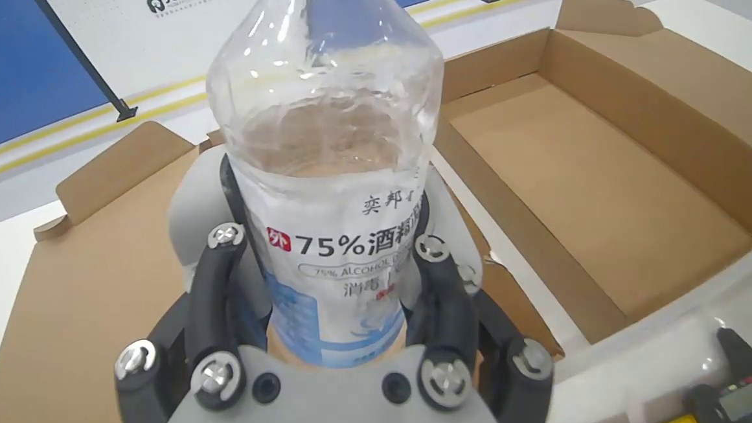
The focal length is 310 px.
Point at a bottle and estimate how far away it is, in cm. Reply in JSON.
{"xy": [324, 90], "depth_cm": 6.9}
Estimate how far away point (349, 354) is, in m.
0.113
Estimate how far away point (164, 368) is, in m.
0.069
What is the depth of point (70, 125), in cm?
221.6
